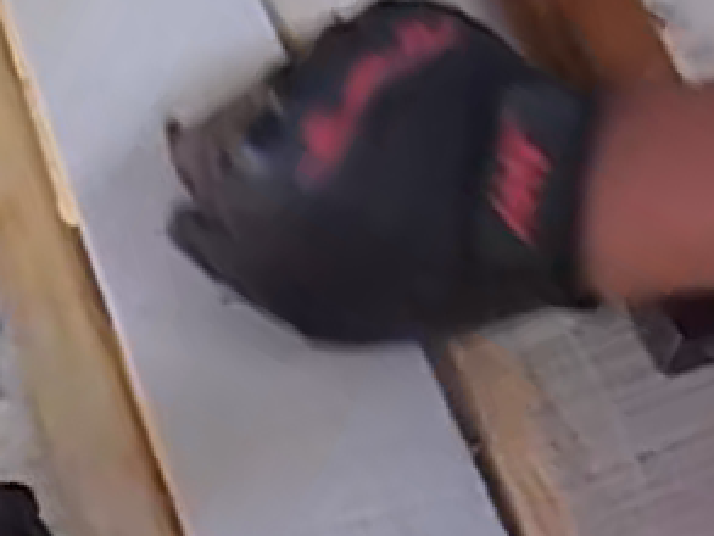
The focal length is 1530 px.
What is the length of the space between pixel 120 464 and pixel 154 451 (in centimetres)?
1.1

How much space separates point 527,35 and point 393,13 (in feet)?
0.254

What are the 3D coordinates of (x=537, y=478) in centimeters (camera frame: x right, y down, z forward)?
(5.5, 6.4, 46.2)

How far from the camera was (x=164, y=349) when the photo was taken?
49.8 cm

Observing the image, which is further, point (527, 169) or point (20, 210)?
point (20, 210)

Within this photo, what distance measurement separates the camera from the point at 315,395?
1.578 ft

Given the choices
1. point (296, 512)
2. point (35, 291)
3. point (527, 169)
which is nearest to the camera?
point (527, 169)

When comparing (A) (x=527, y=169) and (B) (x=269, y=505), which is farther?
(B) (x=269, y=505)

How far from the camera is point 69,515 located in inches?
18.61

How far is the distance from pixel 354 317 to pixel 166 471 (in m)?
0.079

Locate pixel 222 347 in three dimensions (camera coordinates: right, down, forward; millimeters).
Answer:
(-43, 26, 495)

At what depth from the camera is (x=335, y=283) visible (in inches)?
17.93

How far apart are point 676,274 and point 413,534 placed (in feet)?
0.371

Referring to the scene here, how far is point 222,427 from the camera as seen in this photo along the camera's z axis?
18.95 inches

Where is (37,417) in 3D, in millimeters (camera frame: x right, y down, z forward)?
(-102, 48, 489)

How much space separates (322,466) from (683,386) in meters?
0.114

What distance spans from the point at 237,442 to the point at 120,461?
3.8cm

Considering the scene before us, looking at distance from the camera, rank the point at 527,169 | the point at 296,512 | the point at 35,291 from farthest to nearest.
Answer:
the point at 35,291 > the point at 296,512 > the point at 527,169

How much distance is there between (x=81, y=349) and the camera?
0.506 metres

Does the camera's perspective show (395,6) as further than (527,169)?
Yes

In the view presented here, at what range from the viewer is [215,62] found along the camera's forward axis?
547 millimetres

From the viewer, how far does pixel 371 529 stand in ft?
1.505

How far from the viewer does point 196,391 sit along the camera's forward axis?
489mm
